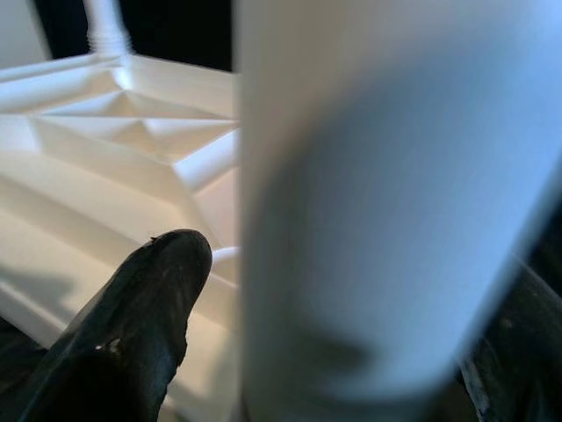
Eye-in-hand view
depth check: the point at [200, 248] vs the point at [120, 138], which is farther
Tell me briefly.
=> Farther: the point at [120, 138]
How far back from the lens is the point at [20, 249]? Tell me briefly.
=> Looks like 19.2 cm.
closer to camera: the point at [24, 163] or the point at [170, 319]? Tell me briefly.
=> The point at [170, 319], it seems.
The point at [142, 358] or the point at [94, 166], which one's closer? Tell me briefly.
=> That's the point at [142, 358].
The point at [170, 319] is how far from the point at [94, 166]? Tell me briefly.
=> They're about 23.4 cm apart.
